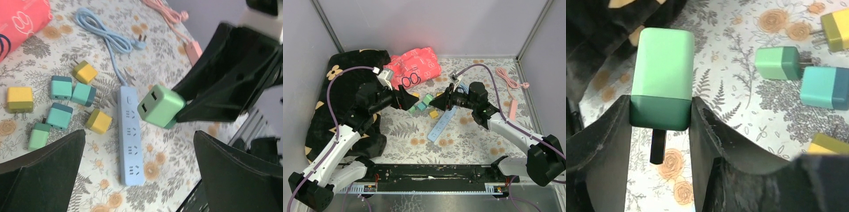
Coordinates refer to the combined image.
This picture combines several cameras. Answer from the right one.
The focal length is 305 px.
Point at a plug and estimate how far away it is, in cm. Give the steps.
Pixel: (663, 78)
Edges: (656, 164), (665, 28)
Size in the image = sqrt((665 - 656)^2 + (164 - 28)^2) = 136 px
True size: about 6.4 cm
Distance from the camera = focal length * true size / size in the image = 305 * 6.4 / 136 = 14.4 cm
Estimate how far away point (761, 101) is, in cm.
37.2
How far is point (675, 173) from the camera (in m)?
0.385
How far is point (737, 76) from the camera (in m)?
0.405
